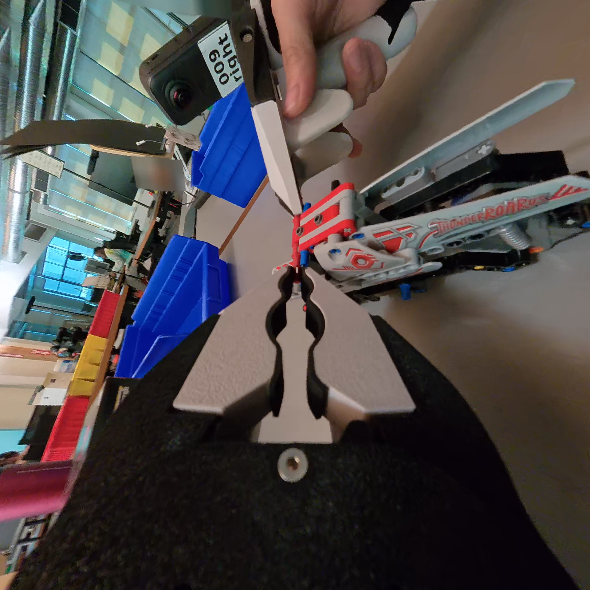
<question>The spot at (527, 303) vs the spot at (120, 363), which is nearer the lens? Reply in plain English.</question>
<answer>Of the spot at (527, 303) and the spot at (120, 363), the camera is closer to the spot at (527, 303).</answer>
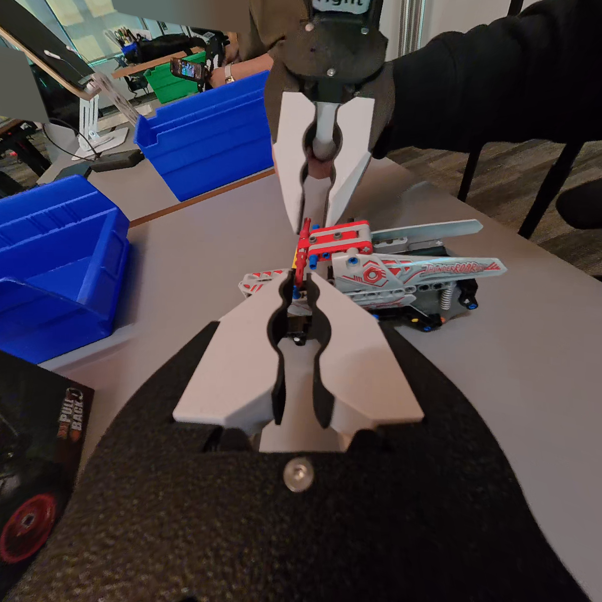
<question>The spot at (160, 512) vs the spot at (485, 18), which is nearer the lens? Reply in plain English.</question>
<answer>Of the spot at (160, 512) and the spot at (485, 18), the camera is closer to the spot at (160, 512).</answer>
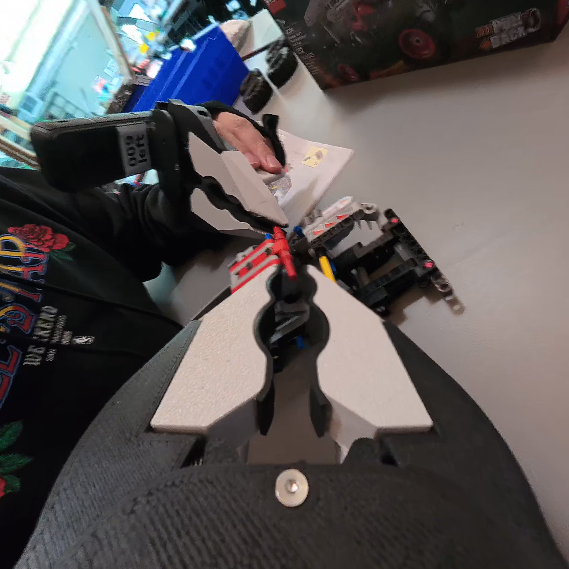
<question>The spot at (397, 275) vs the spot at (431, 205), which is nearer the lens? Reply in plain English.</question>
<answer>Of the spot at (397, 275) and the spot at (431, 205), the camera is closer to the spot at (397, 275).</answer>
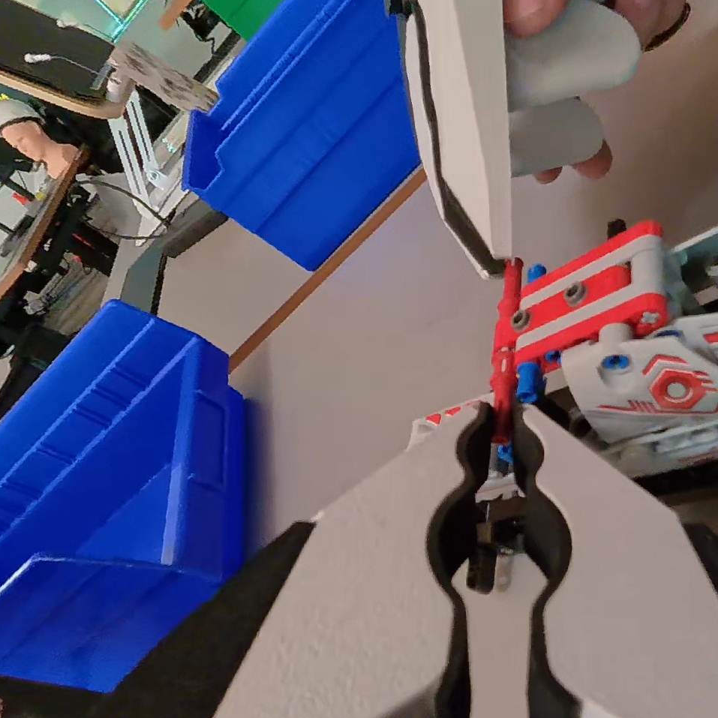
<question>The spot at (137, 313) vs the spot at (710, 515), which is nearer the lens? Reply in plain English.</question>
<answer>Of the spot at (137, 313) and the spot at (710, 515), the camera is closer to the spot at (710, 515).</answer>
